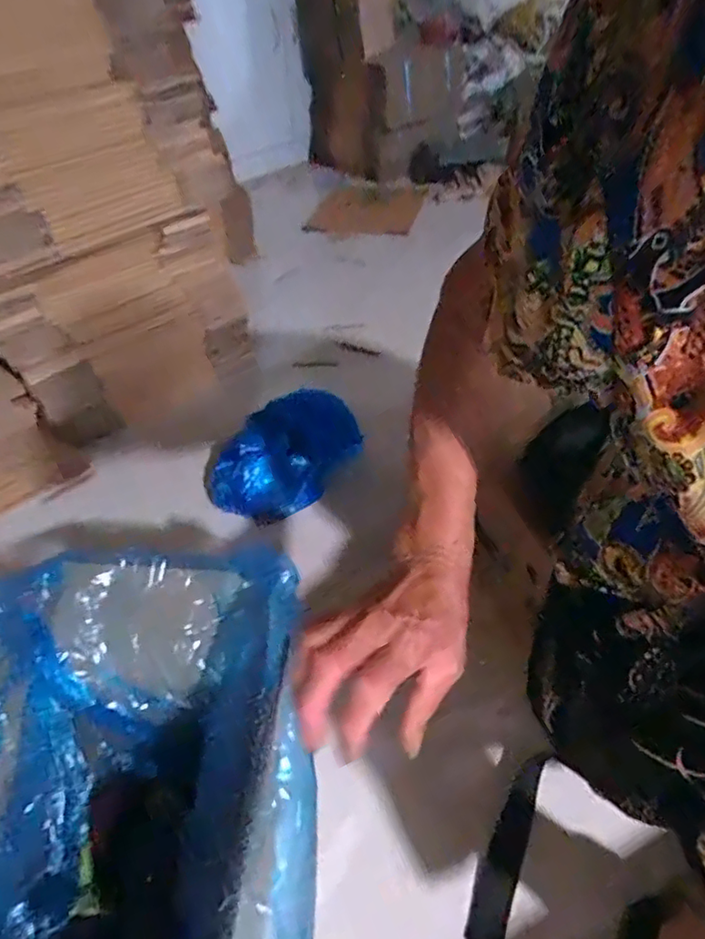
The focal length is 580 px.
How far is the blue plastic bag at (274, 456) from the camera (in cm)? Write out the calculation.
Endpoints: (335, 394), (227, 513)
Real size ≈ 24.2 cm
Size in the image = √((335 - 227)² + (513 - 394)²) = 161 px
Depth = focal length × real size / size in the image = 580 × 24.2 / 161 = 87.2 cm
